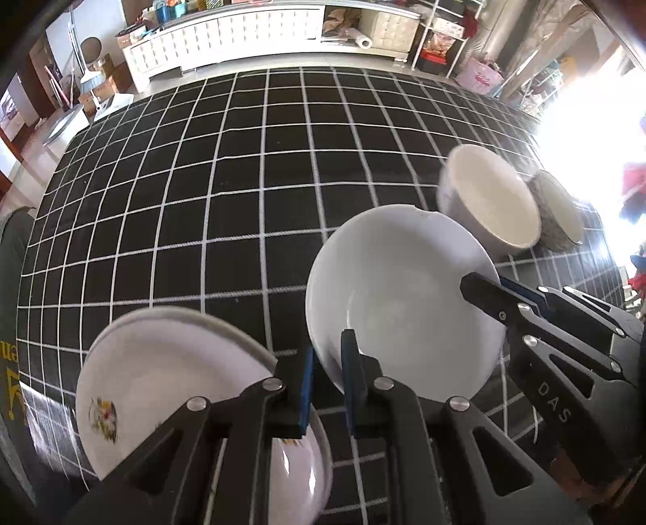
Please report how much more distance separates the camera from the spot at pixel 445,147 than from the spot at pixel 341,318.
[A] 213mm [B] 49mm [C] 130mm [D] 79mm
C
